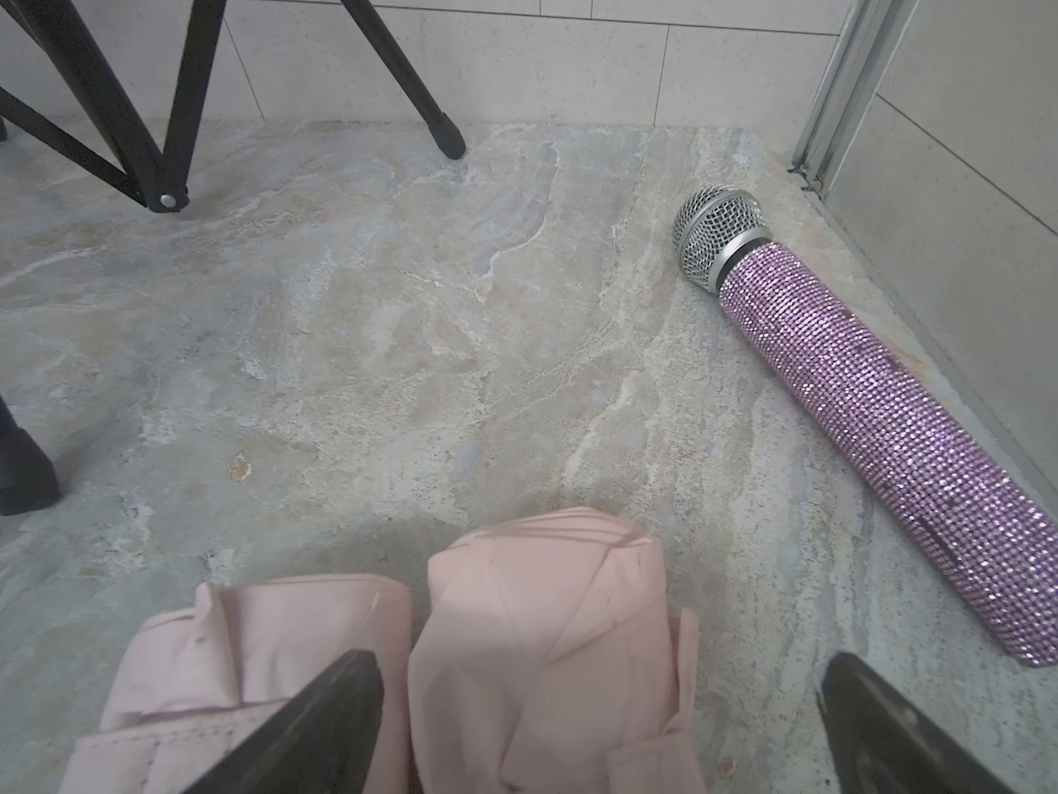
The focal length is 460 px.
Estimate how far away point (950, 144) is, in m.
0.303
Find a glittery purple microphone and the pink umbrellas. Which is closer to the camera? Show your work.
Glittery purple microphone: at (881, 429), depth ≈ 18.1 cm
Pink umbrellas: at (540, 634), depth ≈ 11.5 cm
Comparison: 11.5 < 18.1
Closer to the camera: pink umbrellas
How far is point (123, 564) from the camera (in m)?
0.158
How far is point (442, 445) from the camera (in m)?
0.196
